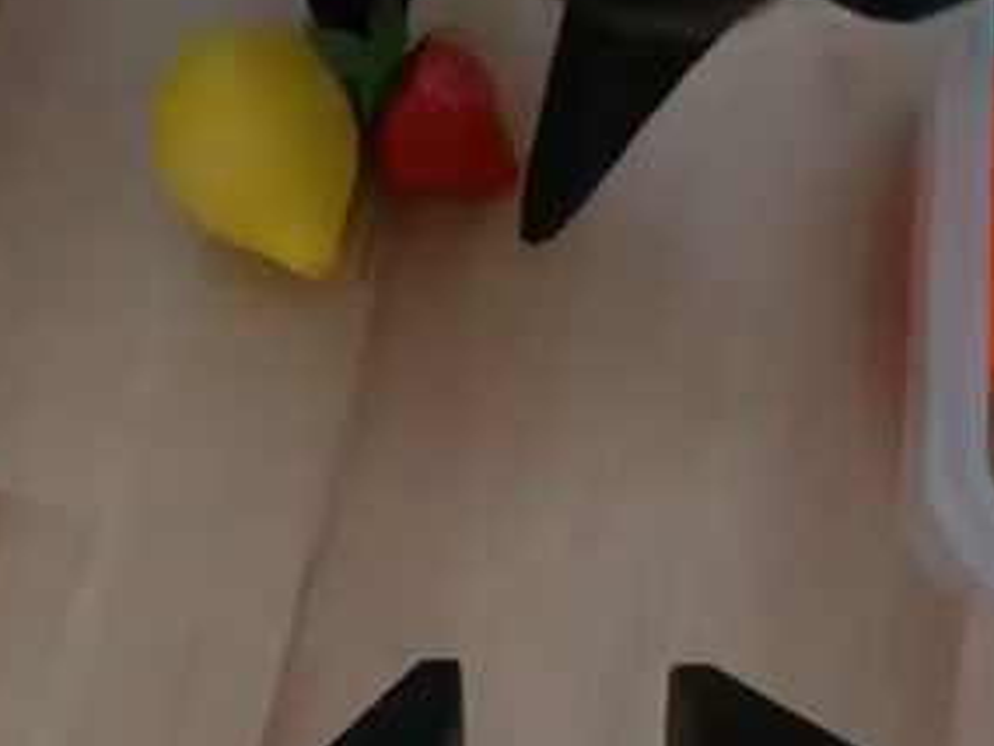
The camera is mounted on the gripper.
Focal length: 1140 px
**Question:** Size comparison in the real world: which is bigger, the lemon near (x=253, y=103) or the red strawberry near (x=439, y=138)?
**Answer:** The lemon

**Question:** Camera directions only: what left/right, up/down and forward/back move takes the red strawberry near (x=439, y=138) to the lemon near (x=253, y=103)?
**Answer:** 3.8 cm to the left, 0.2 cm up, 1.7 cm back

